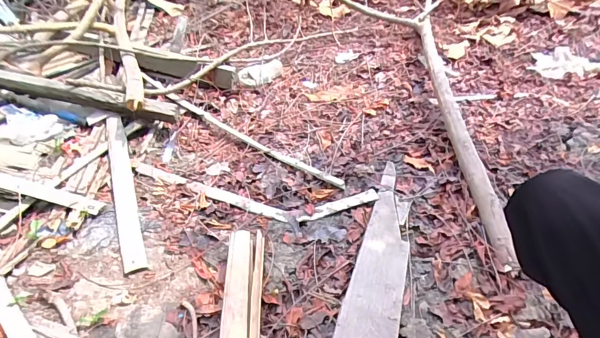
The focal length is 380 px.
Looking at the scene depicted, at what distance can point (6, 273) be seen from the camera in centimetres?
77.9

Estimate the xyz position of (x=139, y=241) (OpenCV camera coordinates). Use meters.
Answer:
(-0.359, 0.161, 0.857)

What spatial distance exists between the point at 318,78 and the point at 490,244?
928 mm

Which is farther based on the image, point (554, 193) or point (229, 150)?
point (229, 150)

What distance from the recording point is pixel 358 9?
6.737 ft

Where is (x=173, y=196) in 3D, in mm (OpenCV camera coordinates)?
(-322, 71, 974)

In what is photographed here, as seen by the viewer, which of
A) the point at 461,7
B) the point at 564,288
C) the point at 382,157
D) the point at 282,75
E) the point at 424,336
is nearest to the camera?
the point at 564,288

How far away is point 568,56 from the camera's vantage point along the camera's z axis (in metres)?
1.595

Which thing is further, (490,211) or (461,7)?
(461,7)

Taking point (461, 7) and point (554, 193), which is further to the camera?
point (461, 7)

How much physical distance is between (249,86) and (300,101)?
0.231 m

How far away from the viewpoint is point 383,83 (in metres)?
1.429

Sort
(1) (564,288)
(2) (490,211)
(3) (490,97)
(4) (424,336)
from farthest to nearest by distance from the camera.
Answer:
(3) (490,97)
(2) (490,211)
(4) (424,336)
(1) (564,288)

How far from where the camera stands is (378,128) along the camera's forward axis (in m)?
1.171

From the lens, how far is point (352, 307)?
0.647 meters

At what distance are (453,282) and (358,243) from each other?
197 mm

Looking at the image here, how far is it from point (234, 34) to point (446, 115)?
1294 millimetres

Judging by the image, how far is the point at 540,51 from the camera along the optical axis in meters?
1.624

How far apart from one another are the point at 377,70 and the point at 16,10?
7.072 feet

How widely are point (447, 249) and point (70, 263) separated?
0.799 m

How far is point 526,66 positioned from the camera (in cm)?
154.4

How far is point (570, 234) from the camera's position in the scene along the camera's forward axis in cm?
48.8

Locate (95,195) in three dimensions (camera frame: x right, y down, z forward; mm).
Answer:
(-503, 64, 942)
